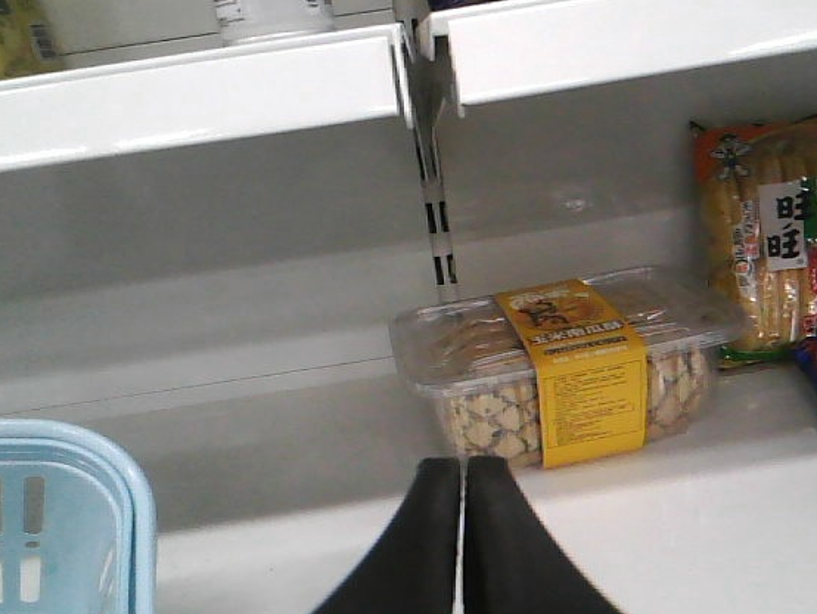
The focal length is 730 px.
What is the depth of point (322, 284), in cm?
66.4
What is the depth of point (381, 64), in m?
0.26
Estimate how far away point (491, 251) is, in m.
0.66
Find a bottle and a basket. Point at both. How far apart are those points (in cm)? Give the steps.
Bottle: at (247, 18), depth ≈ 31.0 cm
Basket: at (72, 499), depth ≈ 32.6 cm
Offset across the image ≈ 22.2 cm
Depth offset = 32.6 - 31.0 = 1.6 cm
Total distance = sqrt(offset across the image^2 + depth offset^2) = sqrt(22.2^2 + 1.6^2) = 22.3 cm
